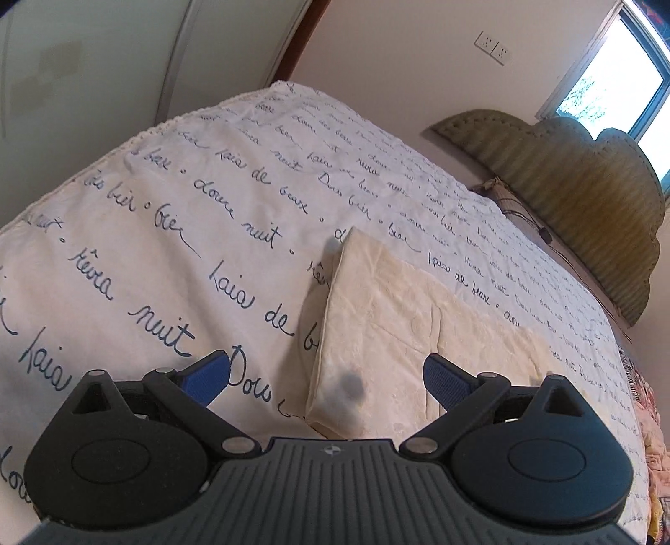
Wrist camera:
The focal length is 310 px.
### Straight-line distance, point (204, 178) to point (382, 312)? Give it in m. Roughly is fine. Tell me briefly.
Point (204, 178) and point (382, 312) are 0.20 meters apart.

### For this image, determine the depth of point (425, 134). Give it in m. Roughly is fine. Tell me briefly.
Point (425, 134) is at a depth of 1.36 meters.

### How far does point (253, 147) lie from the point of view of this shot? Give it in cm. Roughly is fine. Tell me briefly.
Point (253, 147) is at a depth of 33 centimeters.

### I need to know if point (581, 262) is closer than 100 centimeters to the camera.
no

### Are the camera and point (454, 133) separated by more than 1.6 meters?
no

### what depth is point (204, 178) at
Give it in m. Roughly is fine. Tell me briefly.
Point (204, 178) is at a depth of 0.26 meters.

